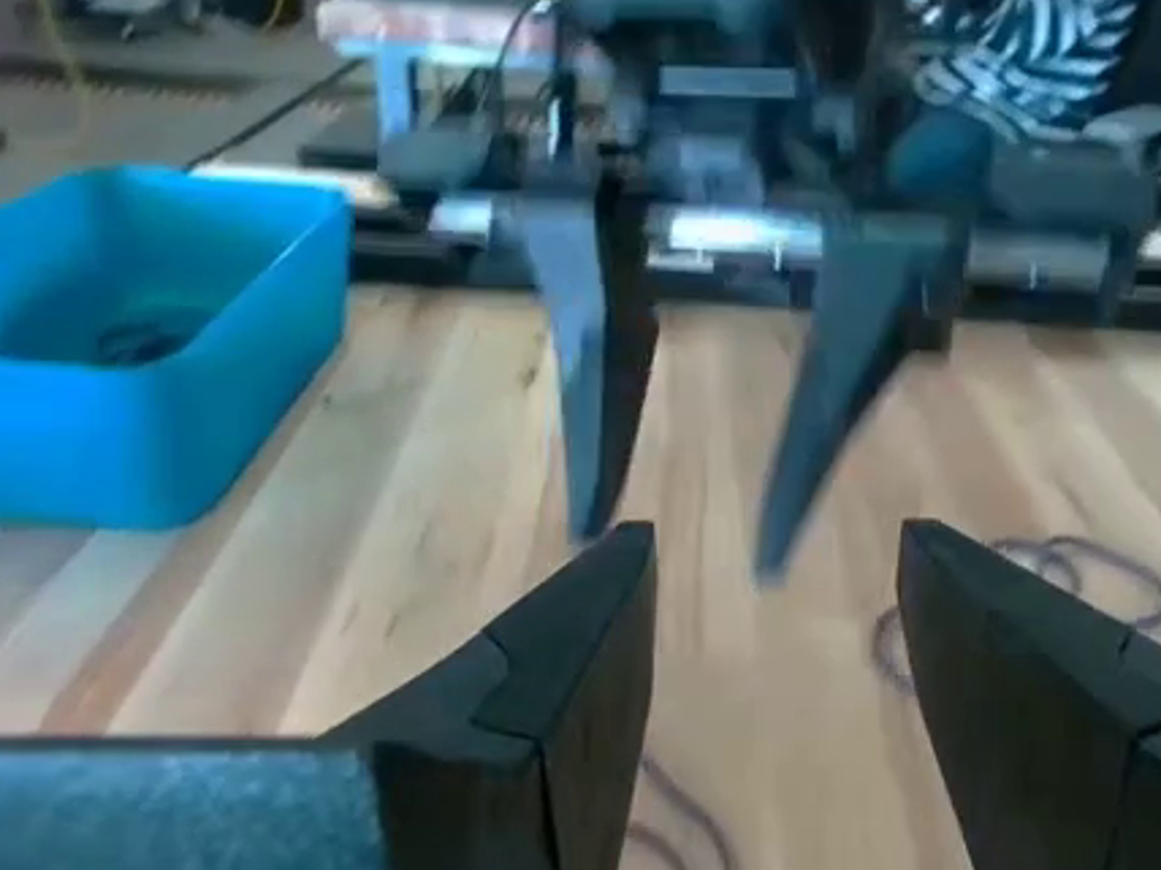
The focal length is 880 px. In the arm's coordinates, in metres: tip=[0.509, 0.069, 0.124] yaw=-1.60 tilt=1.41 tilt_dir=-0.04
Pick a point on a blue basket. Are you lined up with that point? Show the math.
Blue basket: at (85, 348)
Spot straight below the gripper: below the picture
Gap right in the picture ≈ -0.285 m
Gap up in the picture ≈ 0.270 m
Picture right, in the arm's axes = (cos(yaw), sin(yaw)) = (cos(-1.60), sin(-1.60)) = (-0.029, -1.000)
Picture up, in the arm's axes = (-sin(yaw), cos(yaw)) = (1.000, -0.029)
Move = gap right · picture right + gap up · picture up = -0.285 · (-0.029, -1.000) + 0.270 · (1.000, -0.029) = (0.278, 0.277) m
New position = tip + move = (0.509, 0.069) + (0.278, 0.277) = (0.787, 0.346) m
Length of the move = √(0.278² + 0.277²) = 0.392 m
Lined up (within 0.02 m)? 0.392 ≥ 0.02, so no
